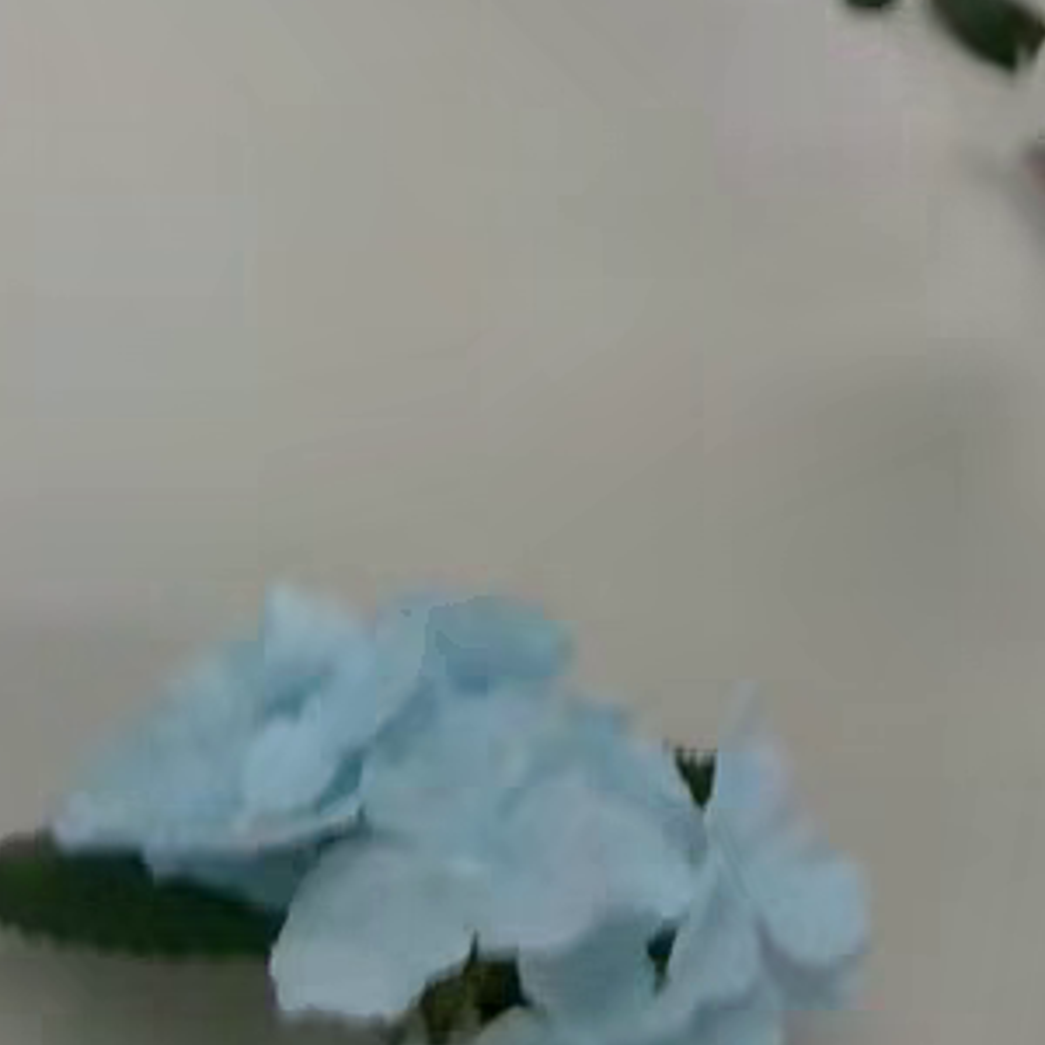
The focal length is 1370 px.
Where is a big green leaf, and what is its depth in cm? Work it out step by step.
Position in the image: (168, 924)
Opposite edges: (71, 946), (96, 855)
Span in the image = sqrt((96 - 71)**2 + (946 - 855)**2) = 94 px
Real span ~ 1.8 cm
Distance from the camera = focal length * real span / span in the image = 1370 * 1.8 / 94 = 26.2 cm
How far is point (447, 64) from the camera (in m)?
0.476
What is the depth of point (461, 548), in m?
0.395
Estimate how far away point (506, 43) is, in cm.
49.5
